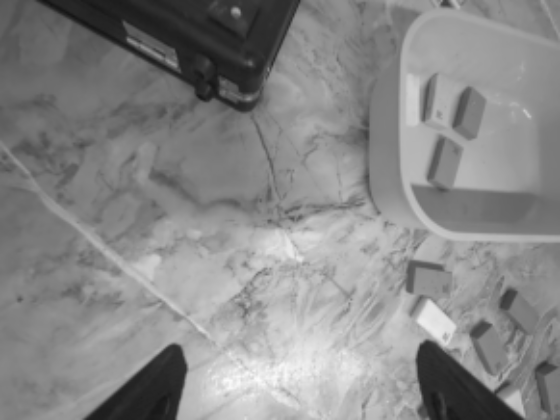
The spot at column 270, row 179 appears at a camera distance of 8.3 in.
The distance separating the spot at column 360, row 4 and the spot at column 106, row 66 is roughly 9.0 in.
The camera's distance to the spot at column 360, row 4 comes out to 9.3 in.
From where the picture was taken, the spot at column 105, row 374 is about 7.2 in away.
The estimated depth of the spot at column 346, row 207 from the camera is 8.7 in.
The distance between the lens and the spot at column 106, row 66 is 7.7 in.
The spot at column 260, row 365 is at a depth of 7.9 in.
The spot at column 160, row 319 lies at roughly 7.5 in from the camera.
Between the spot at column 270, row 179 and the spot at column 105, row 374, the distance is 7.0 in.
